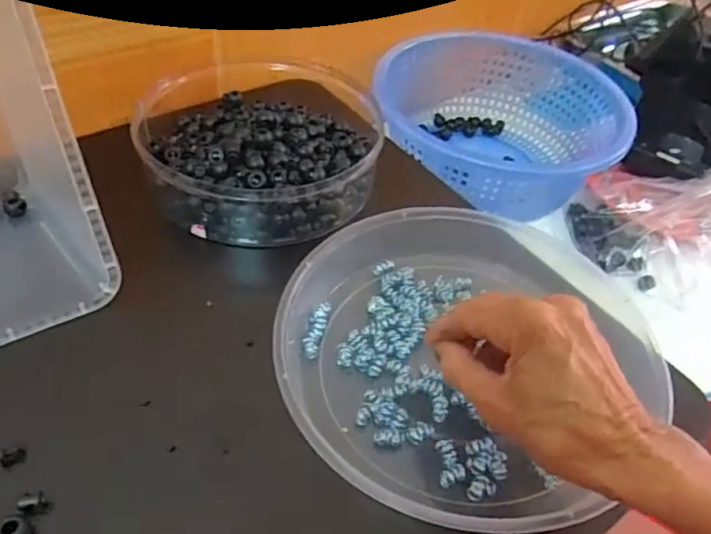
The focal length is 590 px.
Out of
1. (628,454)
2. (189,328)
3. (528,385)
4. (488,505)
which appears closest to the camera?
(628,454)

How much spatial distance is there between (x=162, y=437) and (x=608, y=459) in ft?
1.11

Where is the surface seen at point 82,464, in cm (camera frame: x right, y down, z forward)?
(-19.2, 13.9, 41.9)

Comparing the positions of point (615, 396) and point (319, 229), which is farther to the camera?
point (319, 229)

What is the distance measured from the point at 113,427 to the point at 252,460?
0.12 m

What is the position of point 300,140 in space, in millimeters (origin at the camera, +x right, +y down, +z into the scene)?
(-45, -104, 487)

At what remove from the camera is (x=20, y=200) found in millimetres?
451

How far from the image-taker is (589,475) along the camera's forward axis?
26.2cm

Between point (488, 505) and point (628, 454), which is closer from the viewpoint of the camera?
point (628, 454)

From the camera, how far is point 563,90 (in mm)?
738

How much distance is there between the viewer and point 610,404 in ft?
0.89

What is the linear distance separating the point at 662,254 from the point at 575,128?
218 millimetres

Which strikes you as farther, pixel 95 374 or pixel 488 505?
pixel 95 374

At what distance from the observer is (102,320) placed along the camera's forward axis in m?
0.45

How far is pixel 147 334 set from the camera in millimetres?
474

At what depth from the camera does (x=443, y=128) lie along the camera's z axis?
29.97 inches

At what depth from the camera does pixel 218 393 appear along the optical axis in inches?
19.86

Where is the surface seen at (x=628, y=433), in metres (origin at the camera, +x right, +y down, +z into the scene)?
(0.120, 0.073, 0.262)

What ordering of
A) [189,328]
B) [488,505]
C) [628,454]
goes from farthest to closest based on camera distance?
[189,328] > [488,505] > [628,454]

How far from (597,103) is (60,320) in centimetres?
61.6

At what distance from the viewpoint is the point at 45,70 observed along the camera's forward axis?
312mm

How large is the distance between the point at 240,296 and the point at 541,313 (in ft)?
0.99

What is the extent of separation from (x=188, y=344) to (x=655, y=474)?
36.1 centimetres
